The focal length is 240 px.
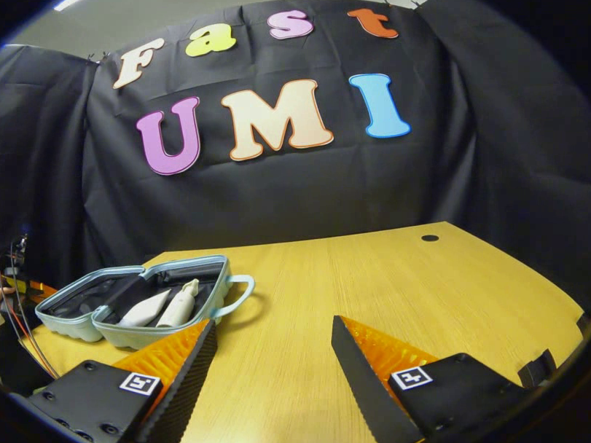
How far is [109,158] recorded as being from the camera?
692 millimetres

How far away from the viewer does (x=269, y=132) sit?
2.407ft

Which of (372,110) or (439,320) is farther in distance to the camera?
(372,110)

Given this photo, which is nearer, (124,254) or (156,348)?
(156,348)

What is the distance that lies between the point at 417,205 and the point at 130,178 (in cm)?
111.7

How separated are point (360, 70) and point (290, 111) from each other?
0.339 m

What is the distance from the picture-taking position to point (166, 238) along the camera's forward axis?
2.714ft

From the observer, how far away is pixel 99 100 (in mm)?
603

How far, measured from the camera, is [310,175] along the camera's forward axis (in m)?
0.764

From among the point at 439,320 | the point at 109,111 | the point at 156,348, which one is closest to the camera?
the point at 156,348

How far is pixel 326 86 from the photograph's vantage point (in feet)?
2.240

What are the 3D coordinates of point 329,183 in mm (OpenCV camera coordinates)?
(115, -143, 771)

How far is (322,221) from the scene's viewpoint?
0.806 m

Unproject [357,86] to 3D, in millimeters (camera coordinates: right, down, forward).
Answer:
(236, -546, 676)

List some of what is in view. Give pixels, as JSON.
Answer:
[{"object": "wooden table", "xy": [390, 283]}, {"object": "light-blue suitcase", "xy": [98, 331]}]

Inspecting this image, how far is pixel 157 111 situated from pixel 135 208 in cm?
46.7

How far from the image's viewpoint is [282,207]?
0.794 meters

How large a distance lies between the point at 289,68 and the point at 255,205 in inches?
23.44
